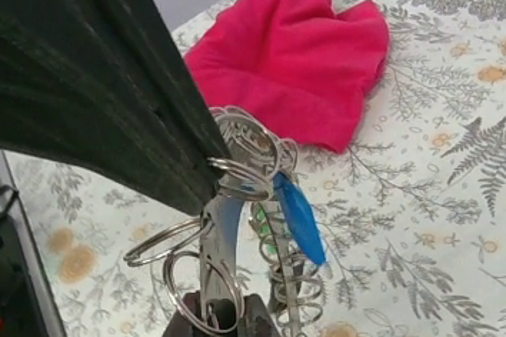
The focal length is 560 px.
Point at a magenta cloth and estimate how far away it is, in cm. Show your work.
Location: (295, 62)
Opposite edges: (218, 17), (371, 88)
Apparent size = √((371 − 218)² + (88 − 17)²) = 169 px
True size ≈ 15.2 cm
Distance = focal length × true size ÷ apparent size = 560 × 15.2 ÷ 169 = 50.4 cm
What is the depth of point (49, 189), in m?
0.590
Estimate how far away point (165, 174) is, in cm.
11.9
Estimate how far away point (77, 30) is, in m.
0.091
